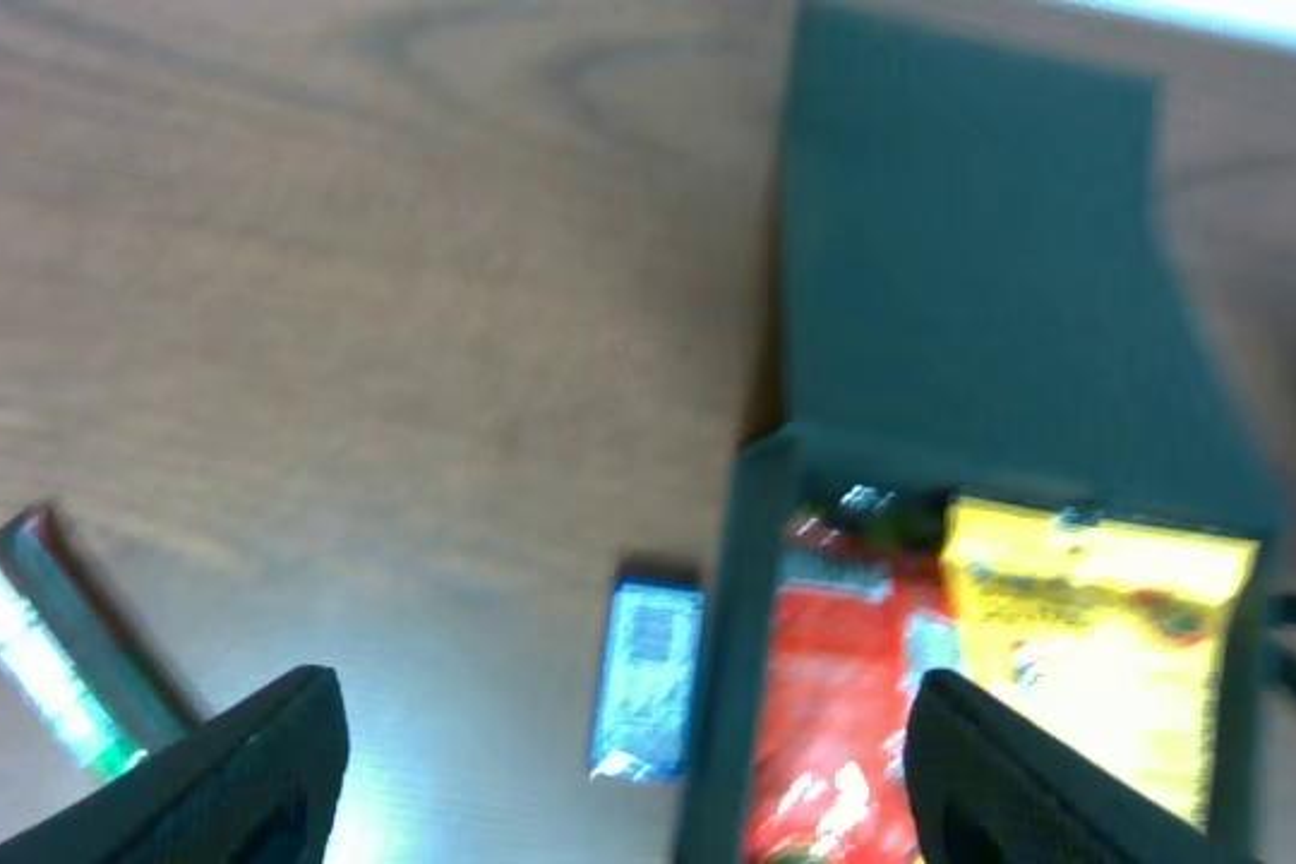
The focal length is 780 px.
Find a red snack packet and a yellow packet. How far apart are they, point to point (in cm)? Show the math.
Red snack packet: at (862, 634), depth ~ 30.2 cm
Yellow packet: at (1090, 603), depth ~ 30.1 cm
Difference in the image plane ~ 8.9 cm
Depth difference = 30.2 - 30.1 = 0.1 cm
Total distance = sqrt(difference in the image plane**2 + depth difference**2) = sqrt(8.9**2 + 0.1**2) = 8.9 cm
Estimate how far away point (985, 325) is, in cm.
33.0
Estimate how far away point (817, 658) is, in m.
0.30
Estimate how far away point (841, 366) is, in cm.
30.0
